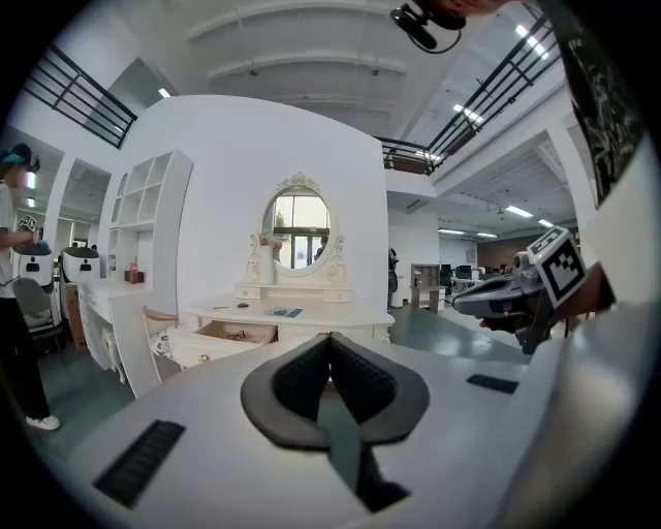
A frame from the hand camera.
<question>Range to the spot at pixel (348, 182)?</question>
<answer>41.5 inches</answer>
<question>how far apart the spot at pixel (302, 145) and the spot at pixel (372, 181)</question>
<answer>24.1 inches</answer>
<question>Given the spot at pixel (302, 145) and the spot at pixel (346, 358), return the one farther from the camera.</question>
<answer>the spot at pixel (302, 145)</answer>
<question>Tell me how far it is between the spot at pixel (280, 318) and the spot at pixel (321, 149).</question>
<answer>46.7 inches</answer>
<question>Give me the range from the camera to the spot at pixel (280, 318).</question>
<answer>23.6 inches</answer>
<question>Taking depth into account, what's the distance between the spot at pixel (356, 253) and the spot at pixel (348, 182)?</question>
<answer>20.6 inches</answer>
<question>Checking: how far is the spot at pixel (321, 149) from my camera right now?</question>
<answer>41.1 inches</answer>
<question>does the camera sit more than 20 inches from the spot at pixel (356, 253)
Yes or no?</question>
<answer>yes</answer>
